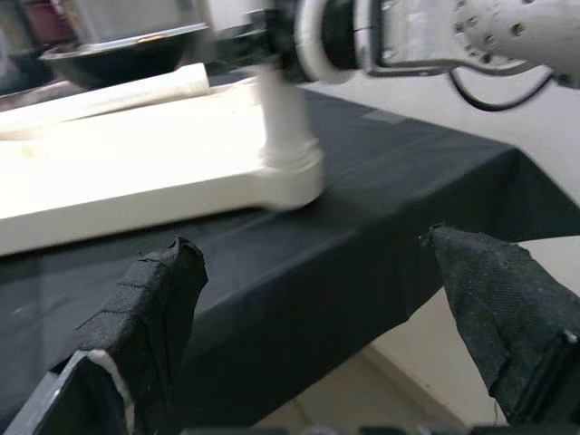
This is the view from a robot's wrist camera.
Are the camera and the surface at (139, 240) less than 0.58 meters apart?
Yes.
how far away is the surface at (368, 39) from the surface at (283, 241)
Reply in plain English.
The distance is about 0.159 meters.
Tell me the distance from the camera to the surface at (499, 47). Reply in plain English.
Around 0.185 meters.
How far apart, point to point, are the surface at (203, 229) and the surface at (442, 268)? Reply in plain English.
Best guess: 0.254 meters.
